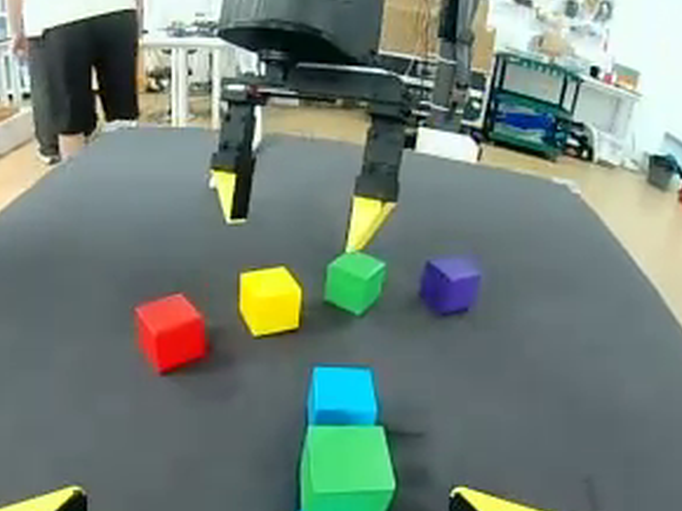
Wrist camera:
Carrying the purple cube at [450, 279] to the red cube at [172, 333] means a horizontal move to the left in the frame.
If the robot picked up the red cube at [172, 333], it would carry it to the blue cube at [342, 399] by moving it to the right in the frame.
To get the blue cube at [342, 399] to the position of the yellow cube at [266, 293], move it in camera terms 0.038 meters left, 0.055 meters up and 0.069 meters forward.
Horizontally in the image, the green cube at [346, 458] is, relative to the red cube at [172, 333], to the right.
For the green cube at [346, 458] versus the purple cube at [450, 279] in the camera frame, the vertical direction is down.
